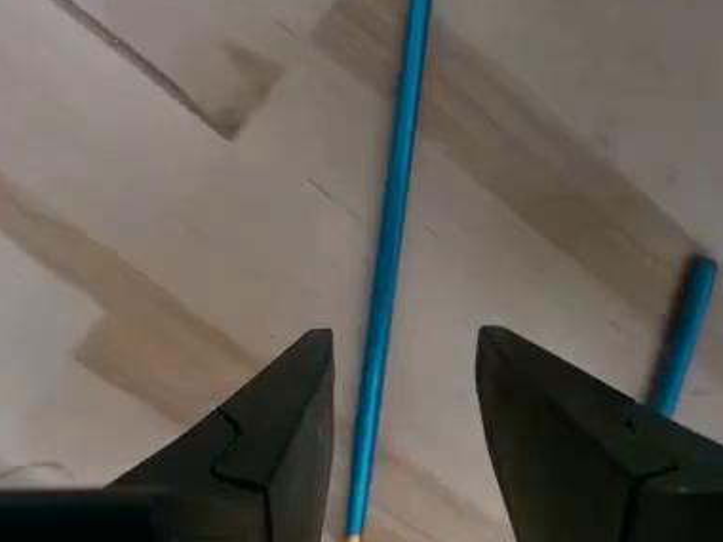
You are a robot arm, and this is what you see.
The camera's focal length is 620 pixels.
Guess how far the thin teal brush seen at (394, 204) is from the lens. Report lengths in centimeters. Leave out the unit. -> 12.1
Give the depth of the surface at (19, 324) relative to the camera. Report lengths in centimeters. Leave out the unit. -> 12.9
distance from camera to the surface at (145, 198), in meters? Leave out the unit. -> 0.123
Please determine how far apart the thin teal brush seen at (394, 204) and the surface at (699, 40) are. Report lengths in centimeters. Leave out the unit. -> 6.5
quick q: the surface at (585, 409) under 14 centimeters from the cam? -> yes
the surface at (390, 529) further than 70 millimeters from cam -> yes
